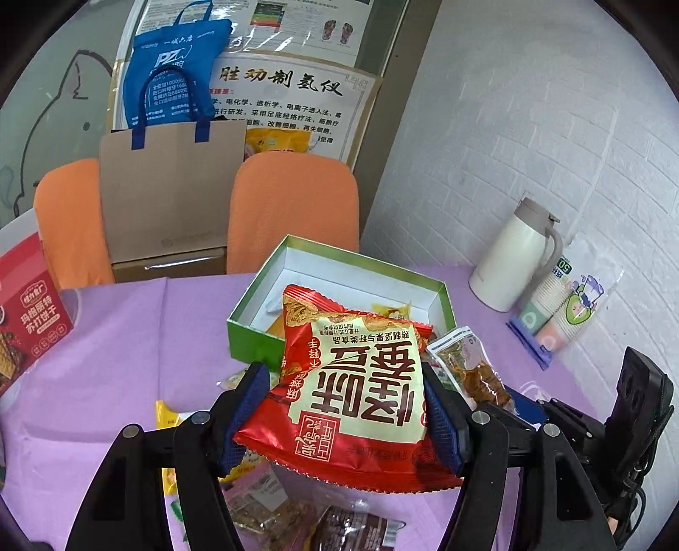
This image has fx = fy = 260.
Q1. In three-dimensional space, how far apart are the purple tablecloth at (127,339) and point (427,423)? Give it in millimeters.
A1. 360

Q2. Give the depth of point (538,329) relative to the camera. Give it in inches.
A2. 17.7

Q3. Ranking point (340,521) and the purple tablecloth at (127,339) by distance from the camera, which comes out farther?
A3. purple tablecloth at (127,339)

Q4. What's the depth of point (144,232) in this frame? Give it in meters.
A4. 0.564

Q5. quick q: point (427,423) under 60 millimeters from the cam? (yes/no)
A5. No.

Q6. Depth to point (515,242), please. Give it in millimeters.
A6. 451

